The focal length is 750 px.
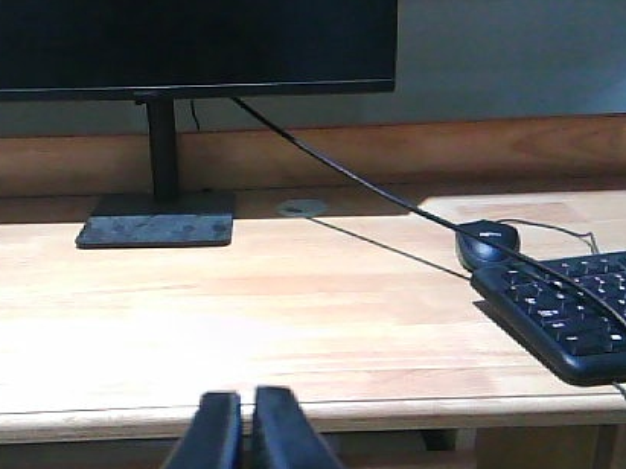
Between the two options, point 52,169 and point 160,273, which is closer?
point 160,273

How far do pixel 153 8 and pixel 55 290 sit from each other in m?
0.318

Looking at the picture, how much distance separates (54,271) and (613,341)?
0.516m

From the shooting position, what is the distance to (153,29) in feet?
2.646

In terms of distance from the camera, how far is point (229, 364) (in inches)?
23.22

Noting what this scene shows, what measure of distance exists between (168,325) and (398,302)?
21.3cm

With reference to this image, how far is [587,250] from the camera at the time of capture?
83.1cm

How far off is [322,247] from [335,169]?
0.173 metres

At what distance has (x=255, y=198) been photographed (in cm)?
97.5

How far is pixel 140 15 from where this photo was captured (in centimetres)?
79.9

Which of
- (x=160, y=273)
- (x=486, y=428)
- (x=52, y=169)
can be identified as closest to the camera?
(x=486, y=428)

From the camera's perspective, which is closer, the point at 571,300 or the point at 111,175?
the point at 571,300

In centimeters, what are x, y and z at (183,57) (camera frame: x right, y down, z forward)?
(-14.1, -19.5, 82.2)

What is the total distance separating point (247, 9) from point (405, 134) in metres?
0.316

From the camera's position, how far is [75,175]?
0.984 meters

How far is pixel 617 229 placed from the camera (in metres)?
0.894

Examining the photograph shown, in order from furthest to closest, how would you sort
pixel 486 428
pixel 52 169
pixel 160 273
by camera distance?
pixel 52 169, pixel 160 273, pixel 486 428

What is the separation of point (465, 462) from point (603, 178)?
614 mm

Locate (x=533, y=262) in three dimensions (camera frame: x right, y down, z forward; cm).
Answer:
(19.2, 2.5, 67.5)

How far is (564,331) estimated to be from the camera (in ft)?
1.968

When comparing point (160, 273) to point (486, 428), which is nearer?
point (486, 428)

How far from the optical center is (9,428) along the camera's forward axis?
1.685 feet

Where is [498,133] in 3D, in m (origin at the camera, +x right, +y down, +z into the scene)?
(0.251, -0.137, 1.052)
